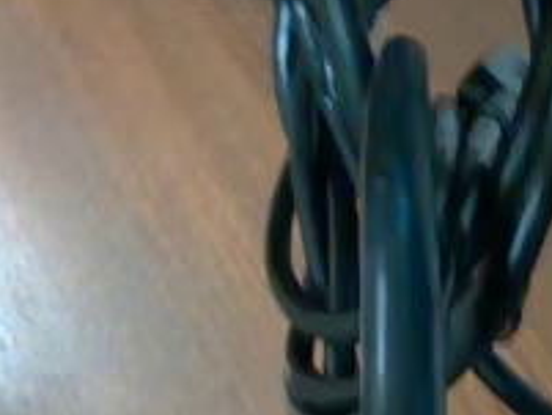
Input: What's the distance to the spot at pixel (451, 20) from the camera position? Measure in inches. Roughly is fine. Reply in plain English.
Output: The distance between the lens and the spot at pixel (451, 20) is 23 inches.
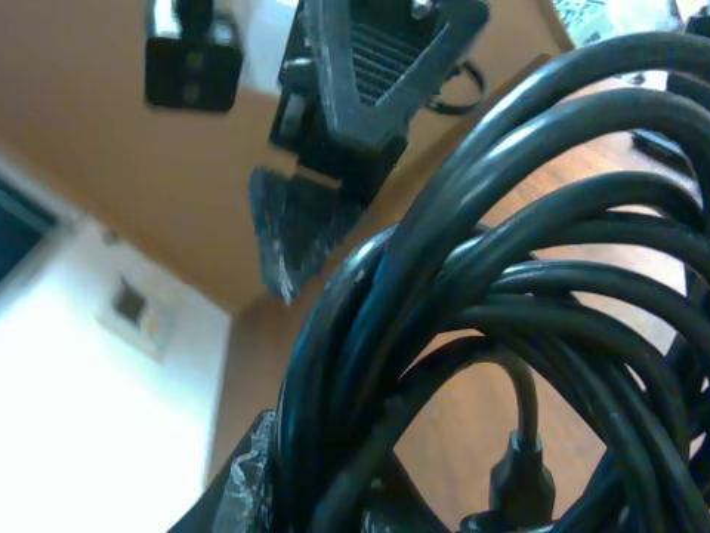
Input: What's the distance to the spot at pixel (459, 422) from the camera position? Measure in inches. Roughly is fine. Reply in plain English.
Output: The distance between the lens and the spot at pixel (459, 422) is 19 inches.
